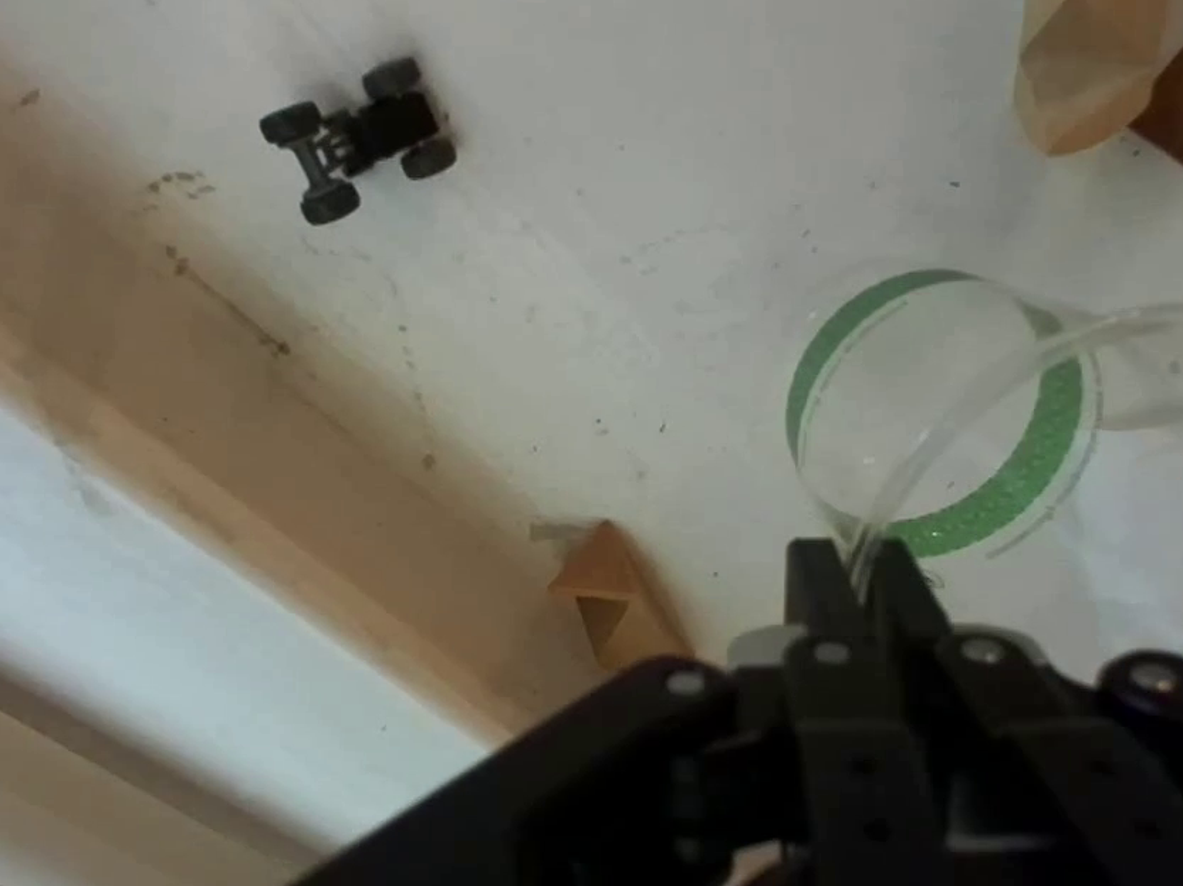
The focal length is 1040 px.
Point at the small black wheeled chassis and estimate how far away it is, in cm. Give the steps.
Pixel: (365, 138)
Opposite edges: (302, 168), (437, 107)
Apparent size = sqrt((437 - 302)**2 + (168 - 107)**2) = 148 px
Physical size ~ 3.4 cm
Distance = focal length * physical size / apparent size = 1040 * 3.4 / 148 = 23.9 cm
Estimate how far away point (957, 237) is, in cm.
28.1
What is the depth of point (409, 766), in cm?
25.1
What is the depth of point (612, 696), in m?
0.117
